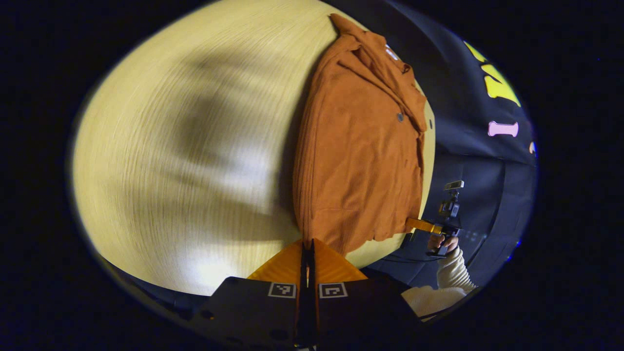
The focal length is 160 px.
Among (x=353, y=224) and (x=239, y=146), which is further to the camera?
(x=353, y=224)

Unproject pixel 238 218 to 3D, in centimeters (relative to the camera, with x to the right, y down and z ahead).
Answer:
(-5.4, 3.4, 10.3)

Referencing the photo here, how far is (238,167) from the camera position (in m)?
0.098

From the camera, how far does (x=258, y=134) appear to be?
10.2 centimetres

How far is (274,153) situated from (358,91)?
0.413 ft

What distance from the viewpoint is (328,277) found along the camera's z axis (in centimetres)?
7.4

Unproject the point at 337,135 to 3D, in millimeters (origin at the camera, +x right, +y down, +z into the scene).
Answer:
(24, -45, 137)

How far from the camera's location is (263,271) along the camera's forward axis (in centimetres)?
7.6

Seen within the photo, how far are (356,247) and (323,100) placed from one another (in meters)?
0.198

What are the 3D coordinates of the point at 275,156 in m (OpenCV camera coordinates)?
(-0.026, -0.018, 0.113)

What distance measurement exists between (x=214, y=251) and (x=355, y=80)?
0.236 meters

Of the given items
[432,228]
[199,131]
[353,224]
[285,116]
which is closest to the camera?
[199,131]

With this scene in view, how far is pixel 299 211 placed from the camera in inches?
4.61

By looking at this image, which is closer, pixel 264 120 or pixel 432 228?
pixel 264 120

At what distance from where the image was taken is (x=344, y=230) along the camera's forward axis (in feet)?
0.520

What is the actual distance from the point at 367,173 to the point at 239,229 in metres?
0.143

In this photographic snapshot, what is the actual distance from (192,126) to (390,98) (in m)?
0.243

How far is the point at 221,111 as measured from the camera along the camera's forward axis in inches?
3.25

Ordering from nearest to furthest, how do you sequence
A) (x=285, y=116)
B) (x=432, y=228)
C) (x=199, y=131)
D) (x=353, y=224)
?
1. (x=199, y=131)
2. (x=285, y=116)
3. (x=353, y=224)
4. (x=432, y=228)

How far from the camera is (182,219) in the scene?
77 millimetres

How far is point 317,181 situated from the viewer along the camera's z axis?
5.10 inches

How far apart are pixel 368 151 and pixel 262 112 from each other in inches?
4.75

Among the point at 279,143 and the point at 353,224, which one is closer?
the point at 279,143
